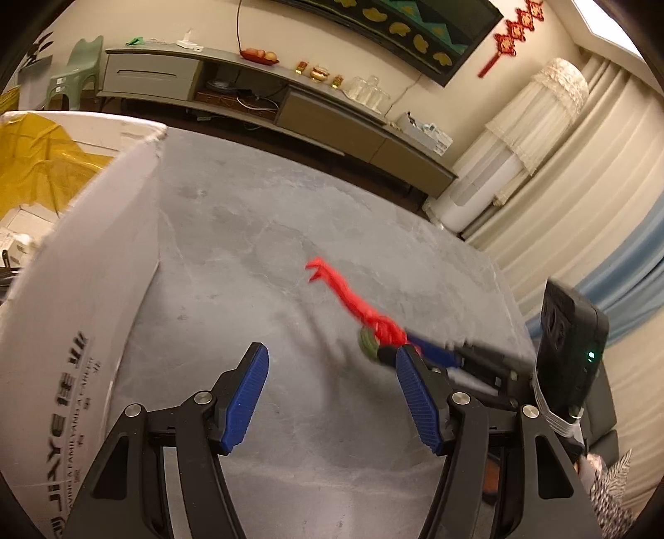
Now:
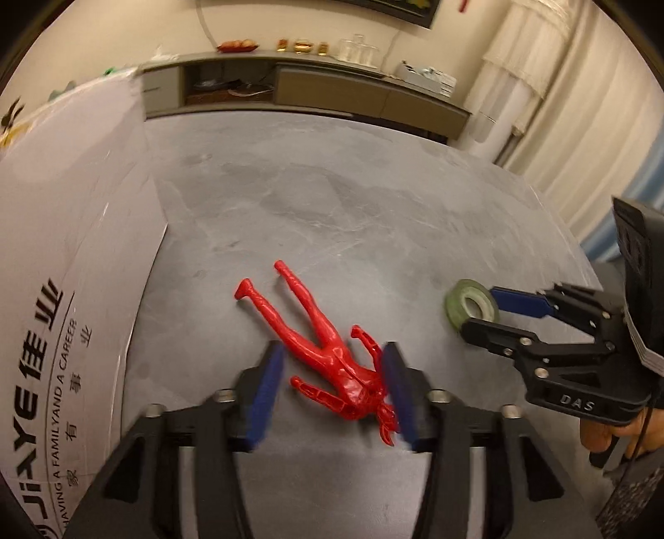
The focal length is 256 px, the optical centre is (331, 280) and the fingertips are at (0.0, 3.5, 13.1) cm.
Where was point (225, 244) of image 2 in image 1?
[206, 294]
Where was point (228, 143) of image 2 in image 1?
[223, 182]
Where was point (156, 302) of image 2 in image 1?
[143, 334]
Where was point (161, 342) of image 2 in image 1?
[145, 370]
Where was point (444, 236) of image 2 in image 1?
[391, 317]
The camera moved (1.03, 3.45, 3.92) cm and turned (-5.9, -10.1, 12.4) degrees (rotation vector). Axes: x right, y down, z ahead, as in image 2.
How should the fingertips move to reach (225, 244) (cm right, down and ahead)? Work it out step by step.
In image 1: (206, 294)
Lens distortion: too large to triangulate
Estimated depth ~ 16.7 cm
Right of the camera ~ -7.4 cm
Down from the camera ~ -2.5 cm
From the fingertips = (right, down, depth) - fingertips = (-7.4, -2.5, 16.7) - (0.0, 3.5, 13.1) = (-7.4, -6.0, 3.6) cm
Between the fingers? no
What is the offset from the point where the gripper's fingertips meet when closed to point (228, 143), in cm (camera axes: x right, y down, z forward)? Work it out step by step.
In image 1: (223, 182)
Lens distortion: too large to triangulate
Estimated depth ~ 24.5 cm
Right of the camera ~ -11.8 cm
Down from the camera ~ -15.7 cm
From the fingertips = (right, down, depth) - fingertips = (-11.8, -15.7, 24.5) - (0.0, 3.5, 13.1) = (-11.8, -19.2, 11.4) cm
Between the fingers? no
